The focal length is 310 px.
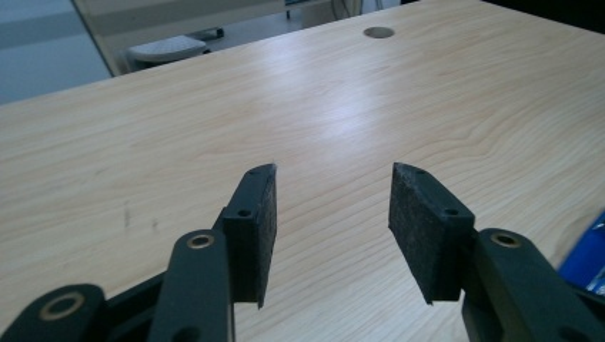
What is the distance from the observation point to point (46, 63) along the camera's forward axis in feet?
3.378

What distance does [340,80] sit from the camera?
1.276ft

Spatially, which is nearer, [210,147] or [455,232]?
[455,232]

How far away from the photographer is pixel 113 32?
1.112 m

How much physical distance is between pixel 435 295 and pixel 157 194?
0.246 meters

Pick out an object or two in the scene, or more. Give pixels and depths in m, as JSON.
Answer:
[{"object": "stapler", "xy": [588, 250], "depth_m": 0.194}]

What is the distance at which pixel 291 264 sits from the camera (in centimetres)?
21.3

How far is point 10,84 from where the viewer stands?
99.4 centimetres

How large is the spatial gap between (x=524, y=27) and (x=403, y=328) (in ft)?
1.696

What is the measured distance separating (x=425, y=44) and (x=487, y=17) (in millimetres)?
158

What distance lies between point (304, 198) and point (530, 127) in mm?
237

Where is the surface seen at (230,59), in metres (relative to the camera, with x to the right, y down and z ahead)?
(-0.105, -0.163, 0.450)

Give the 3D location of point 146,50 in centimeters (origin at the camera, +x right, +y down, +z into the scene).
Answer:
(-79.8, -61.6, 156.8)

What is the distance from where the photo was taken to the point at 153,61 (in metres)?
1.584

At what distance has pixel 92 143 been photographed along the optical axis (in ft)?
1.063

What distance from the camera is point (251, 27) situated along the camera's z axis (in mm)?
1991

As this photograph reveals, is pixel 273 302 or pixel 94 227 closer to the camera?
pixel 273 302

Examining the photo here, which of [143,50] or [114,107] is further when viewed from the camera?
[143,50]
